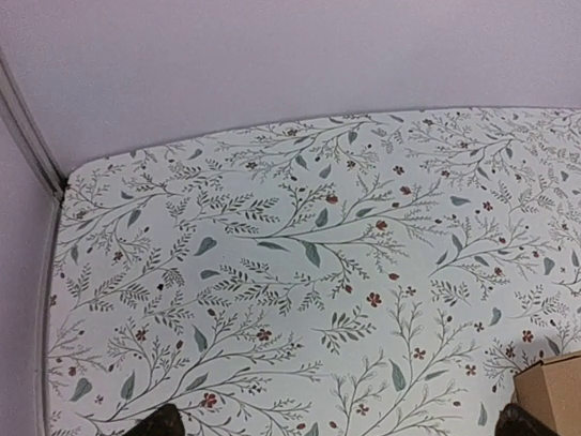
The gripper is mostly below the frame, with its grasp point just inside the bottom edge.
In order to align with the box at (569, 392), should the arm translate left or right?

right

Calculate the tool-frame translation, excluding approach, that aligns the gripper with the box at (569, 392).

Right by 23.4 centimetres; down by 17.6 centimetres

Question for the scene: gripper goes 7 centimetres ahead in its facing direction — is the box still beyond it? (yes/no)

Yes

